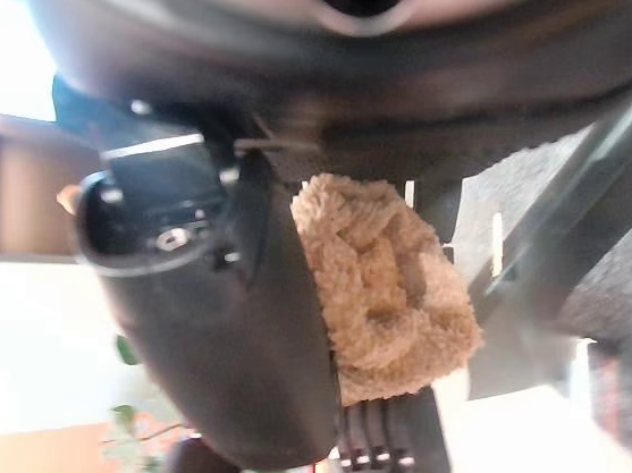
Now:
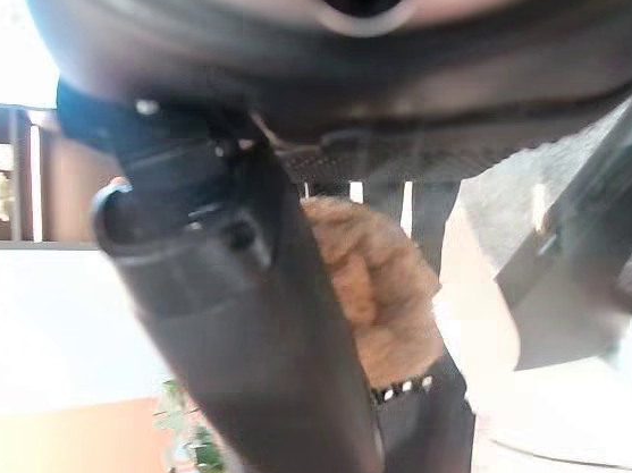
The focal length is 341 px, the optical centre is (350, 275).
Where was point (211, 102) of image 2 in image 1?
on the gripper
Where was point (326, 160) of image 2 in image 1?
on the gripper
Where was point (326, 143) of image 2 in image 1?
on the gripper
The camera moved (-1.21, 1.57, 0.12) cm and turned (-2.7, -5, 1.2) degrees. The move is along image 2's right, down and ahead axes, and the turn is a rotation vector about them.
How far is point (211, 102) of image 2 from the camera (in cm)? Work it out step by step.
Match in image 1: it moves with the camera, so can't triangulate
Estimated depth ≈ 5.5 cm
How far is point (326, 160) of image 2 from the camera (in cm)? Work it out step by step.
Match in image 1: it moves with the camera, so can't triangulate
Estimated depth ≈ 7.3 cm
